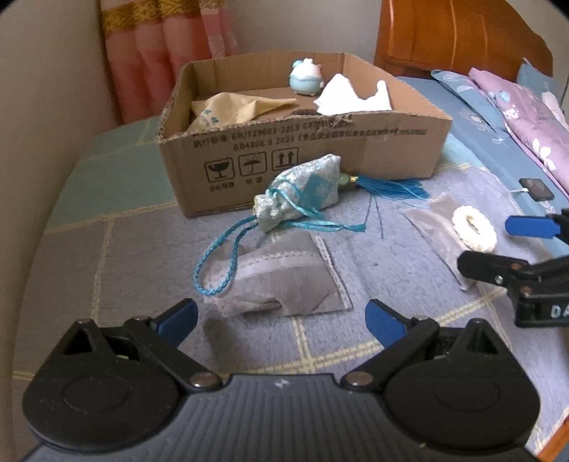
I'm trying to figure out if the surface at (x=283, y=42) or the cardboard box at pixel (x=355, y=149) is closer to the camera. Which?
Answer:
Looks like the cardboard box at pixel (x=355, y=149).
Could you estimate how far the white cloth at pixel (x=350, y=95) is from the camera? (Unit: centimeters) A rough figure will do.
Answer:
Estimated at 27 cm.
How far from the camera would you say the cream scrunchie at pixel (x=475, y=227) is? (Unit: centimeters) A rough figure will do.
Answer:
Looks like 18 cm.
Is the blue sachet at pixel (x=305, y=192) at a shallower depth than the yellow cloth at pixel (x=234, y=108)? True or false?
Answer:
True.
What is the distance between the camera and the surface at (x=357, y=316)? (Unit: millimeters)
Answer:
Approximately 162 mm.
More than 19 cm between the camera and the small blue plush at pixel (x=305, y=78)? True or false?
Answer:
True.
